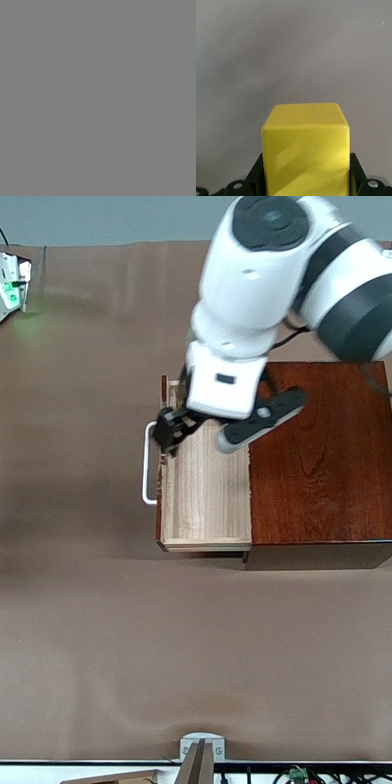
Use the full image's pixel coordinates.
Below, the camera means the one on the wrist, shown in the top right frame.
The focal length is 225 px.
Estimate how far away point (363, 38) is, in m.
0.375
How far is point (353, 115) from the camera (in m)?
0.436
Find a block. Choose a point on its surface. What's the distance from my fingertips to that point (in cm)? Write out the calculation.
Where the fingertips would meet: pixel (308, 162), depth ≈ 16.4 cm
Block: pixel (306, 152), depth ≈ 12.5 cm
Forward = object depth - fingertip depth = 12.5 - 16.4 = -3.9 cm
Right of the fingertips ≈ 0.1 cm
Down from the fingertips ≈ -2.0 cm
Straight-line distance = √(forward² + right² + down²) = √((-3.9)² + 0.1² + (-2.0)²) = 4.4 cm
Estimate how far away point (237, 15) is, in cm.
33.3
